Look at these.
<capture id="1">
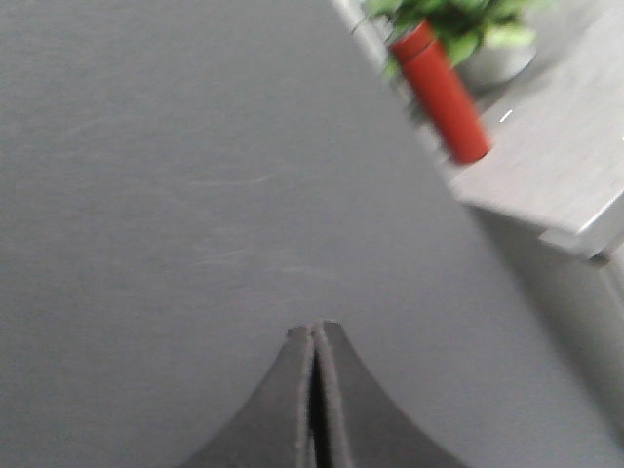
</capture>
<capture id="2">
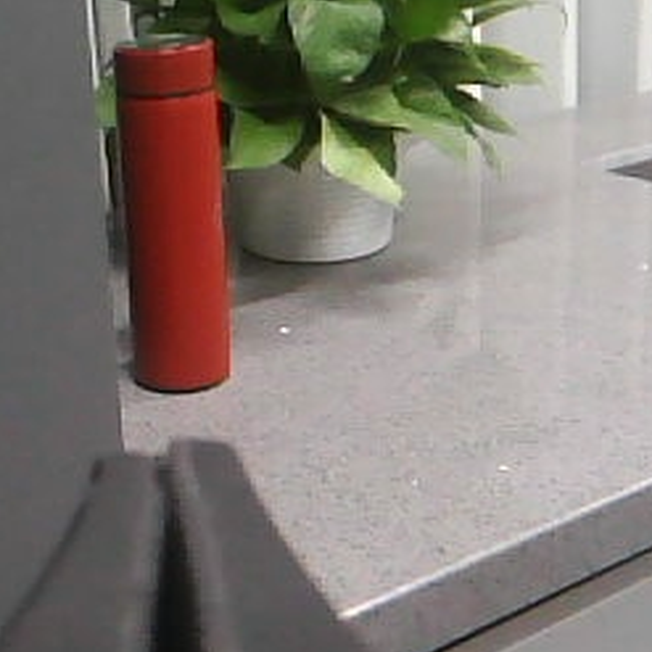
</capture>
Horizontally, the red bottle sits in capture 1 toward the right.
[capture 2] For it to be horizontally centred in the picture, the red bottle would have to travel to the right.
